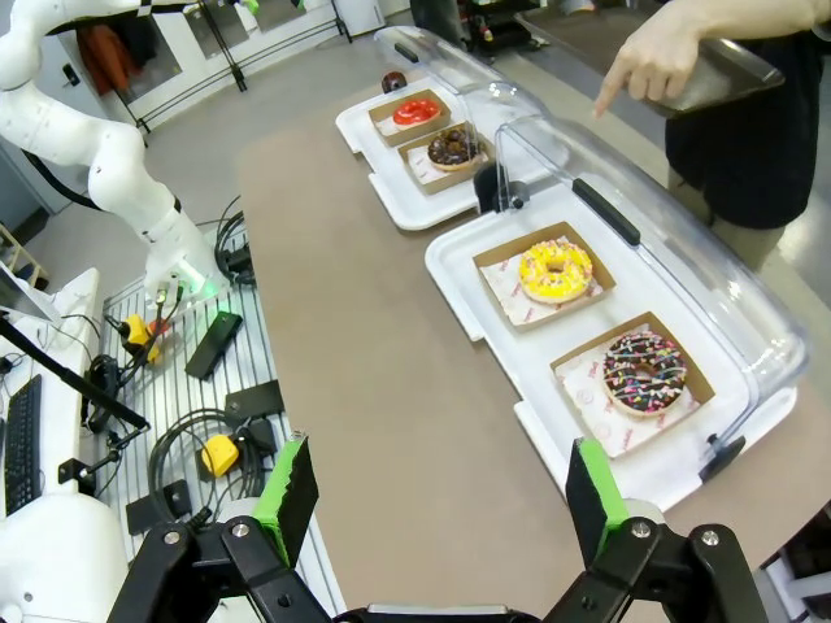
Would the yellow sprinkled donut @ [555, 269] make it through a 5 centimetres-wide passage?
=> no
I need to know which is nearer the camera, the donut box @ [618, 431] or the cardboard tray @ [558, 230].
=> the donut box
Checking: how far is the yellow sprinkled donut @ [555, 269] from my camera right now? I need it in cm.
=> 59.7 centimetres
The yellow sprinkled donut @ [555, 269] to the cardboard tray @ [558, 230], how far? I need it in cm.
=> 6.3 centimetres
